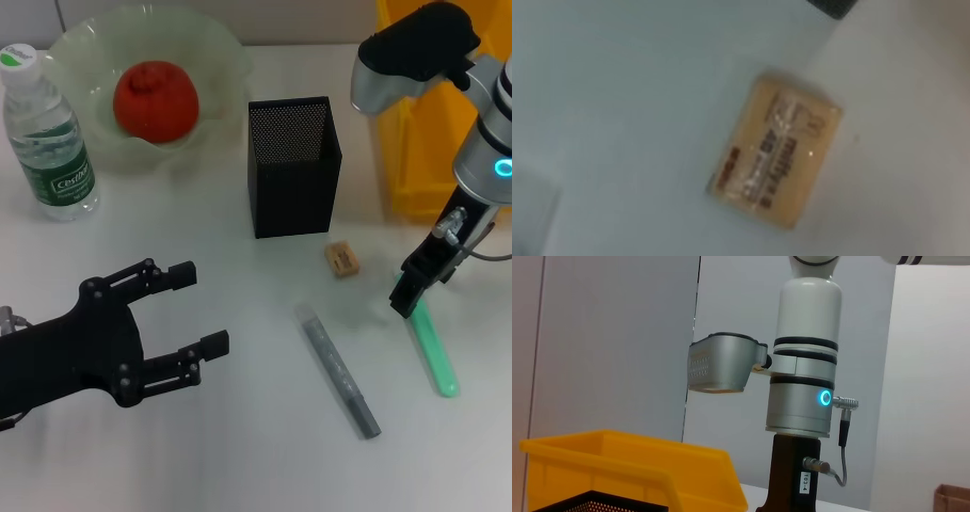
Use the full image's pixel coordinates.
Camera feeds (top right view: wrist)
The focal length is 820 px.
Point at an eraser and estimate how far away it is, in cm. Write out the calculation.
Position in the image: (776, 149)
Edges: (732, 129), (820, 166)
Apparent size = √((820 - 732)² + (166 - 129)²) = 95 px
Real size ≈ 2.2 cm
Distance from the camera = focal length × real size / apparent size = 820 × 2.2 / 95 = 19.0 cm
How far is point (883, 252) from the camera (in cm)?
20.0
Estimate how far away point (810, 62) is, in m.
0.206
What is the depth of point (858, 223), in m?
0.201
